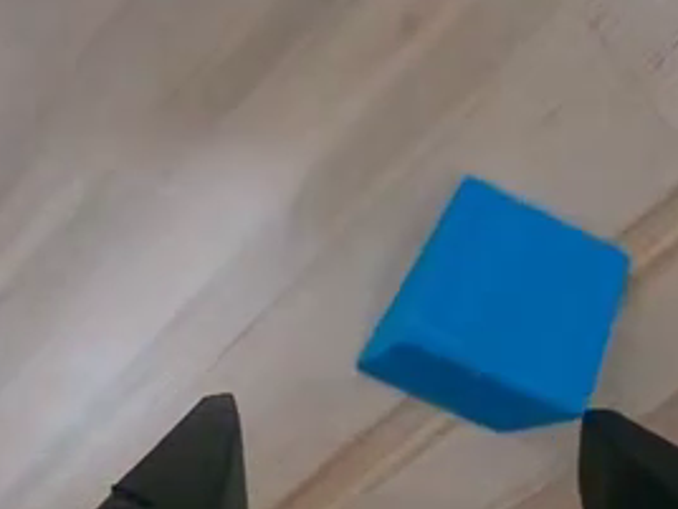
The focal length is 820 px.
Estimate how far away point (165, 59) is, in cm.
11.6
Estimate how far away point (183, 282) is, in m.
0.133
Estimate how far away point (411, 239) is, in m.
0.128
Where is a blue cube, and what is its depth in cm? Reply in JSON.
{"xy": [497, 307], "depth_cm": 12.0}
